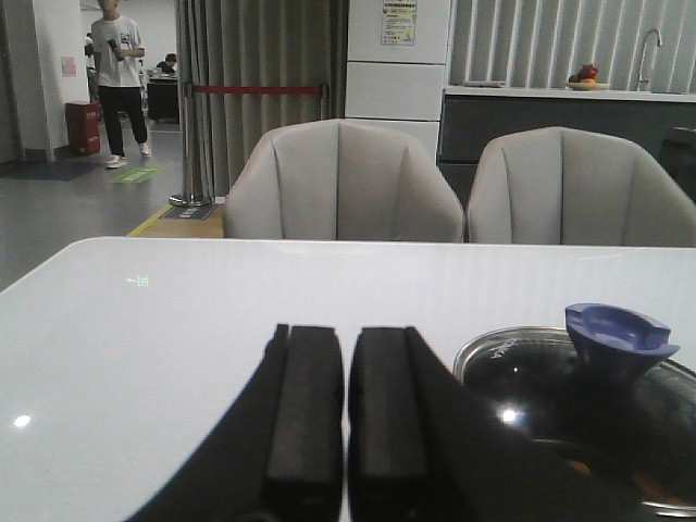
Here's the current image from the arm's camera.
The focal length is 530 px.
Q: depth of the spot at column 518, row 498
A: about 6.0 cm
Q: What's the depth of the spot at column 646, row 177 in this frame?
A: about 113.9 cm
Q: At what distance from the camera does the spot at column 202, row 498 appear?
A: about 6.1 cm
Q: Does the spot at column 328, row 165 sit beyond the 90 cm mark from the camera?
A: yes
